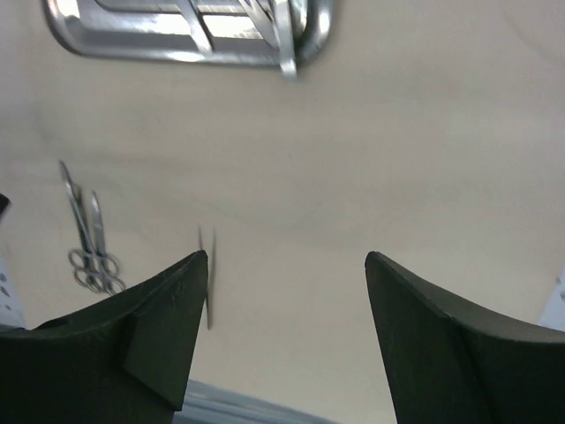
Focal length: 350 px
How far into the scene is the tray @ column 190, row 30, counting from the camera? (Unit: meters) The camera is 0.273 m from the tray @ column 190, row 30.
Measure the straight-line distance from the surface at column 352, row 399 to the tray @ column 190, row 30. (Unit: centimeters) They're about 40.4 cm apart.
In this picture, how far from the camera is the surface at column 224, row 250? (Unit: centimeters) It's about 35.2 cm away.
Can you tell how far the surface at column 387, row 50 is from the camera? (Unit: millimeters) I'd say 244 mm.
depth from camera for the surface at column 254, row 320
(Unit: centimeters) The camera is 38.1 cm from the surface at column 254, row 320.
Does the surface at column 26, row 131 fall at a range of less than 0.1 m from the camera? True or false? false
